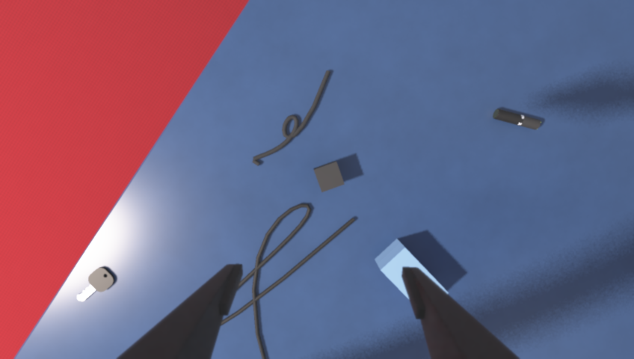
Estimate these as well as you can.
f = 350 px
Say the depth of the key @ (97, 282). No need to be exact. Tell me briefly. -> Around 14 in.
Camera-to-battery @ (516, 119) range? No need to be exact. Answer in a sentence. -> I'd say 14 in.
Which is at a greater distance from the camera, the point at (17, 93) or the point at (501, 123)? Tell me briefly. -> Probably the point at (17, 93).
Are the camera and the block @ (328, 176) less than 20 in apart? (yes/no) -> yes
